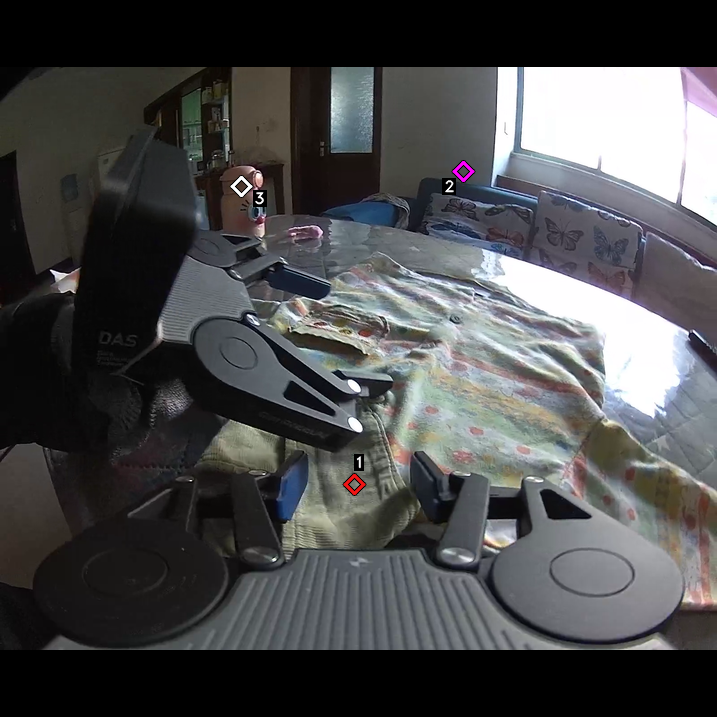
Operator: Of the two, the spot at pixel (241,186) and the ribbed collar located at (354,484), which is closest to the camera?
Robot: The ribbed collar located at (354,484).
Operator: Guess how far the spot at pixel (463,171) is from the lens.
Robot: About 171.1 centimetres.
